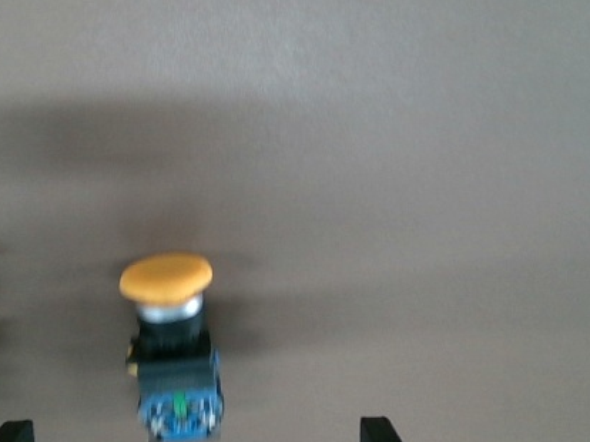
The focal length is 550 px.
Prompt: depth from camera for pixel (337, 245)
[cm] Format: JSON
Response: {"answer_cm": 26.0}

Prompt: Find a yellow button. Give the pixel, then the depth in cm. Format: JSON
Response: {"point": [168, 347], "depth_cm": 23.4}

Prompt: At what distance from the camera does pixel (193, 409) appear? [cm] Format: JSON
Response: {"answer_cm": 23.6}

